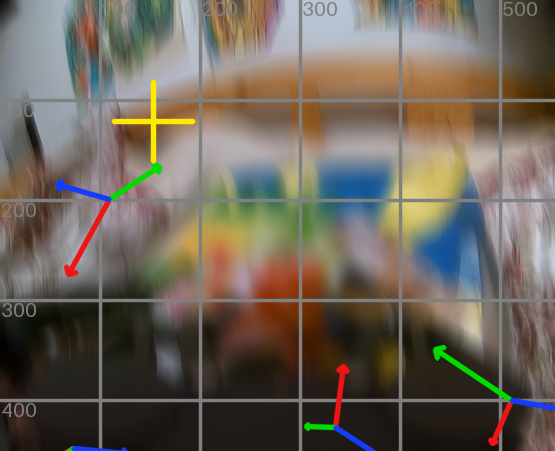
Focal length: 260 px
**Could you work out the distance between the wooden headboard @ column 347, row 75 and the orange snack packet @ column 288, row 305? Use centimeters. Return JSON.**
{"estimate_cm": 36.4}

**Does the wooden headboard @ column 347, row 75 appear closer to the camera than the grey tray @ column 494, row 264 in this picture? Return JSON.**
{"estimate": false}

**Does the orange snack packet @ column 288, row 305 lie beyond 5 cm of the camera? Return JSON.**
{"estimate": true}

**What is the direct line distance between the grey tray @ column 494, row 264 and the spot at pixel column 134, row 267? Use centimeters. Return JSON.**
{"estimate_cm": 35.9}

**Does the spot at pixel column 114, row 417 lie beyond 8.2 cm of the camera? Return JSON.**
{"estimate": false}

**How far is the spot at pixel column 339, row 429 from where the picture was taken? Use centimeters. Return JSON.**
{"estimate_cm": 4.0}

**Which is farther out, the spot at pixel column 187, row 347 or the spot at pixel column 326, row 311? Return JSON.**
{"estimate": "spot at pixel column 326, row 311"}

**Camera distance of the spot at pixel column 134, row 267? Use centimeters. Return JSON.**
{"estimate_cm": 27.4}

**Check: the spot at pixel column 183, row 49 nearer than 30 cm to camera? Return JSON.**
{"estimate": false}

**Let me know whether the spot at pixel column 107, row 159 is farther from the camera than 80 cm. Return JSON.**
{"estimate": false}

